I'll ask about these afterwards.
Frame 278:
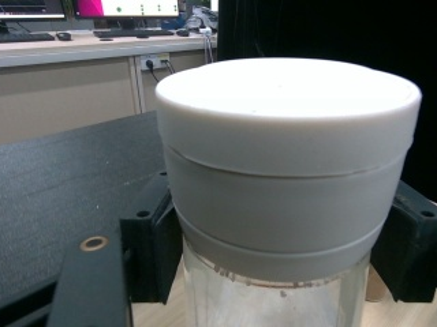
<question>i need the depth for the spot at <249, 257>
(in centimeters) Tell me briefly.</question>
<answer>Somewhere near 6.1 centimeters.</answer>
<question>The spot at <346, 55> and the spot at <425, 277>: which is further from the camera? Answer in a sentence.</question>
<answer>The spot at <346, 55> is deeper.</answer>
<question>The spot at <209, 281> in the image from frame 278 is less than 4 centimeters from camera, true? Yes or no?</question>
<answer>No.</answer>
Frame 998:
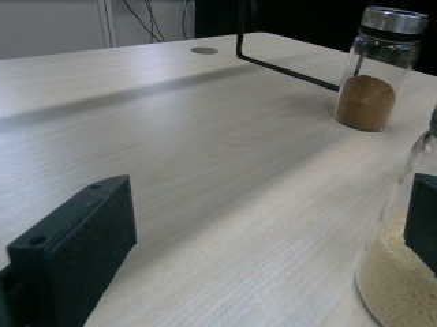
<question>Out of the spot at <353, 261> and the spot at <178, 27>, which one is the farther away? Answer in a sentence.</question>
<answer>The spot at <178, 27> sits farther back.</answer>
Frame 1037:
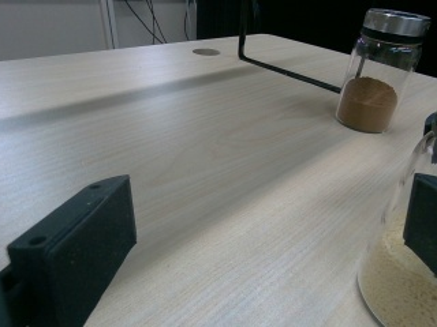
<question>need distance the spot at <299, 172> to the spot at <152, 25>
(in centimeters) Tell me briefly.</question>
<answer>Just about 171.6 centimeters.</answer>
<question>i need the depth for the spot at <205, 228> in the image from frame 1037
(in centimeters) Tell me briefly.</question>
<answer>Somewhere near 17.4 centimeters.</answer>
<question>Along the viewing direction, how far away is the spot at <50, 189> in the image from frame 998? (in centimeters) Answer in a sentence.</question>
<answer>The depth is 19.8 centimeters.</answer>
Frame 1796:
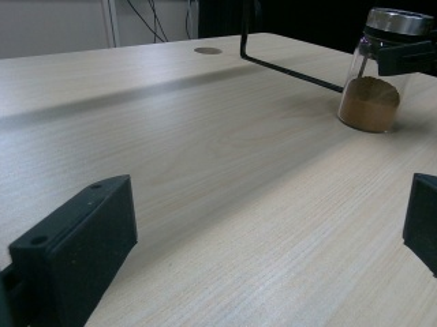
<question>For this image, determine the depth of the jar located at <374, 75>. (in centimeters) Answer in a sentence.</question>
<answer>I'd say 26.1 centimeters.</answer>
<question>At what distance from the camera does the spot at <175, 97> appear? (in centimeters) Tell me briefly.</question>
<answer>33.7 centimeters.</answer>
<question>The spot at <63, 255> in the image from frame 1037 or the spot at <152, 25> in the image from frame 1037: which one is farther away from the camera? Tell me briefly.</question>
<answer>Farther: the spot at <152, 25> in the image from frame 1037</answer>
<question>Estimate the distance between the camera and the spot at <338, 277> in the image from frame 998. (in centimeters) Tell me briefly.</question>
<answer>Around 14.7 centimeters.</answer>
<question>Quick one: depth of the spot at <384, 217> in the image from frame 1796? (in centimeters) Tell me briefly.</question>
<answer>Roughly 18.5 centimeters.</answer>
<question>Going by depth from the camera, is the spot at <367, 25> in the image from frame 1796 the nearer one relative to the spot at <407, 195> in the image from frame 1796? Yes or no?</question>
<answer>No.</answer>
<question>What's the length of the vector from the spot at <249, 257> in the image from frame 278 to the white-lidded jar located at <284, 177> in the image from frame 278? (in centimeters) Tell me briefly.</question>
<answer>2.0 centimeters</answer>
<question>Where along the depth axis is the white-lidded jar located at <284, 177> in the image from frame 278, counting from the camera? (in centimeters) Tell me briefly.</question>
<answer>5.1 centimeters from the camera.</answer>
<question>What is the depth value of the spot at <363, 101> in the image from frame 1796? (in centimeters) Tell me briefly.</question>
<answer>27.6 centimeters or so.</answer>
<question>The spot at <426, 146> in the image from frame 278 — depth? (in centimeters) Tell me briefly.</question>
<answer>Around 93.8 centimeters.</answer>
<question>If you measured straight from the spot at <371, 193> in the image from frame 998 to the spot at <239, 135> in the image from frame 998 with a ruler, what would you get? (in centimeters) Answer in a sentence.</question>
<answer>The distance is about 12.2 centimeters.</answer>
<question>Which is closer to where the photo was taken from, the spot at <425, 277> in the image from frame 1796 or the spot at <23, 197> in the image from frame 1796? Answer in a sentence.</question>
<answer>It looks like the spot at <425, 277> in the image from frame 1796 is nearer.</answer>
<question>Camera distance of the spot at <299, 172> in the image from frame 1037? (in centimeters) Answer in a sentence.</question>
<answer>The spot at <299, 172> in the image from frame 1037 sits about 22.6 centimeters away.</answer>
